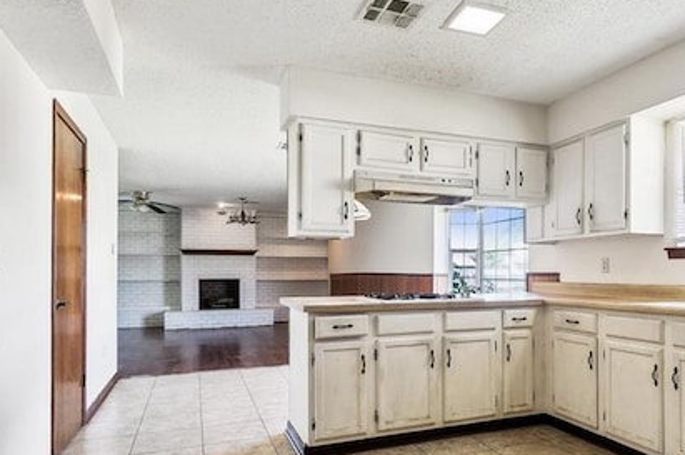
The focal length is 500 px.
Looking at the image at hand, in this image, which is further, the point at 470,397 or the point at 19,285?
the point at 470,397

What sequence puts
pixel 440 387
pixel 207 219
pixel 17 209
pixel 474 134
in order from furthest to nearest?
pixel 207 219 > pixel 474 134 > pixel 440 387 > pixel 17 209

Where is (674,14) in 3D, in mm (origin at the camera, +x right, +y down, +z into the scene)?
(1822, -1171, 2638)

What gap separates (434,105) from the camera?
3.87m

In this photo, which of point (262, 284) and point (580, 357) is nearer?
point (580, 357)

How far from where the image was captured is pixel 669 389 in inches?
97.4

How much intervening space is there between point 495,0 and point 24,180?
102 inches

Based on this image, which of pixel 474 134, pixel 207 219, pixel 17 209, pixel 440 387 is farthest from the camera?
pixel 207 219

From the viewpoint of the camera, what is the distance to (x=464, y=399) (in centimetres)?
328

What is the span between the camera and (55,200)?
133 inches

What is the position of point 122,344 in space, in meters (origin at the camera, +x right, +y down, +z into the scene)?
(-3.43, 1.88, 8.39)

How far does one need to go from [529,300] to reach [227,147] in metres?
3.88

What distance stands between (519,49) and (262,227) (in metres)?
8.98

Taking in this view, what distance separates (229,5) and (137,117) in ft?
8.06

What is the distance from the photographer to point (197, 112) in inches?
186

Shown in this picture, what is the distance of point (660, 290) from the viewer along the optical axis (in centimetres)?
317

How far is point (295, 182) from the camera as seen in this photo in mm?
3552

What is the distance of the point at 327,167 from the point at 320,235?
1.56 ft

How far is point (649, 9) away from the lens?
261 centimetres

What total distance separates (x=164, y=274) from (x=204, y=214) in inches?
59.7

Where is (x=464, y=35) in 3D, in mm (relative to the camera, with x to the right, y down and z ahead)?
(742, -1142, 3037)

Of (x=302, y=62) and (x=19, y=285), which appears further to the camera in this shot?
(x=302, y=62)

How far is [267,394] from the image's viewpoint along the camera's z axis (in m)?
4.67
